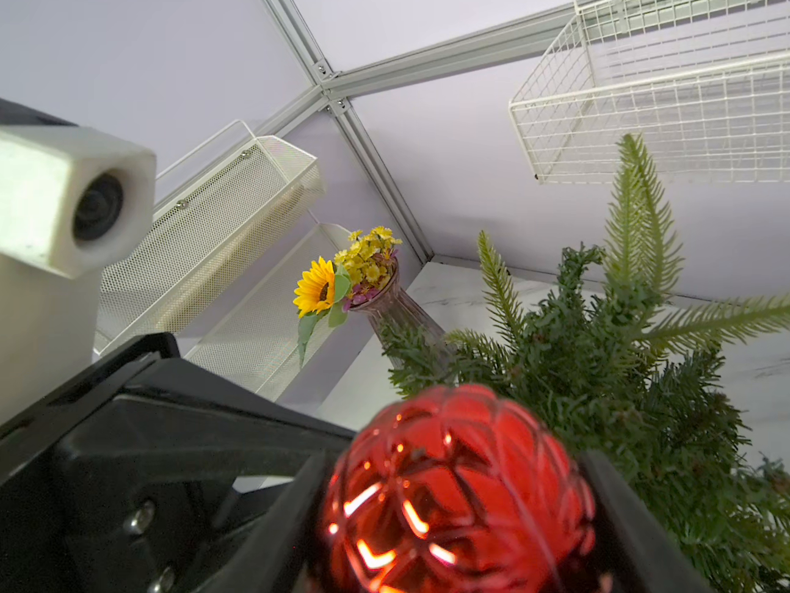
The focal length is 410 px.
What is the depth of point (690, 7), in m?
0.36
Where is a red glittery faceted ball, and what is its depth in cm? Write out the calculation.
Pixel: (456, 512)
Edge pixels: (323, 501), (593, 501)
Apparent size = 593 − 323 = 270 px
Actual size ≈ 4.7 cm
Distance = focal length × actual size ÷ apparent size = 410 × 4.7 ÷ 270 = 7.1 cm
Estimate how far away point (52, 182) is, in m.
0.09
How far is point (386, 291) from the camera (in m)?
0.55
